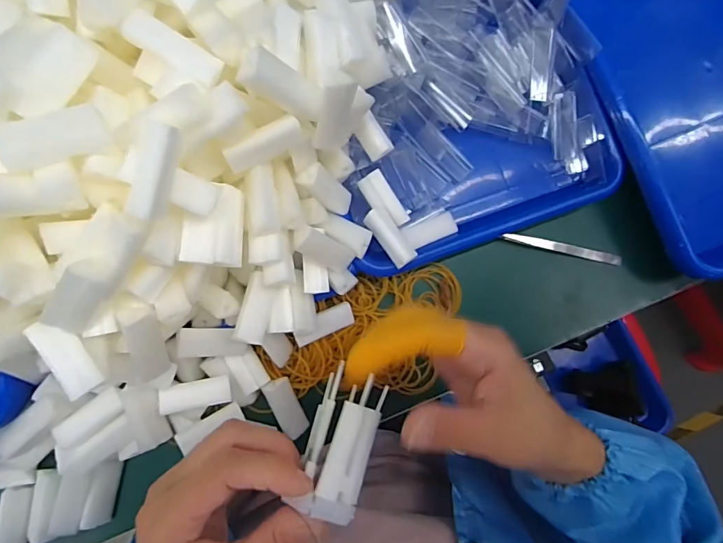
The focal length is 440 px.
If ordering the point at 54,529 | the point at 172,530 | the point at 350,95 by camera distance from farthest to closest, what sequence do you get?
the point at 54,529, the point at 350,95, the point at 172,530

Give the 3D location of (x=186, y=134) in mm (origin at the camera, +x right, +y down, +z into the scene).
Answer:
(-85, -66, 213)

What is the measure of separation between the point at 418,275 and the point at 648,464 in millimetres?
198

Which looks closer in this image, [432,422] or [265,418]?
[432,422]

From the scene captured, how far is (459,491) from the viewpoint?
34.0cm

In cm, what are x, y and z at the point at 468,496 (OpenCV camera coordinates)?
(8.2, 17.1, 34.0)

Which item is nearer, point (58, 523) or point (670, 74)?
point (58, 523)

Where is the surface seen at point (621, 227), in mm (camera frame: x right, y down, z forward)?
(242, -41, 406)

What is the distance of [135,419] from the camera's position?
29.2cm

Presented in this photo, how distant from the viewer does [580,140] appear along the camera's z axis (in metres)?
0.368

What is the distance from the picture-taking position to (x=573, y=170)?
37.0 centimetres

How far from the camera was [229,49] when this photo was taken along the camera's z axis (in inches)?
8.87

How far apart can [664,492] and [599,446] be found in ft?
0.198

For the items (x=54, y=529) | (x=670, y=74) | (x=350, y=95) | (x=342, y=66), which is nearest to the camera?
(x=350, y=95)

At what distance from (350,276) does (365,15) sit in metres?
0.170

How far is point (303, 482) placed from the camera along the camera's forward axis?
0.696 ft

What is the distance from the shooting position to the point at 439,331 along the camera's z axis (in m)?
0.234

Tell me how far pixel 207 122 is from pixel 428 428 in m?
0.181

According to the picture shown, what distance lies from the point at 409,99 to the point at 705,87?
37.5 centimetres

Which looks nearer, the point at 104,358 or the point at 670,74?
the point at 104,358

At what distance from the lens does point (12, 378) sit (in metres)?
0.281

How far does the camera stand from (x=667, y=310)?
3.988ft

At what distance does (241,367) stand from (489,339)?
17.9 centimetres
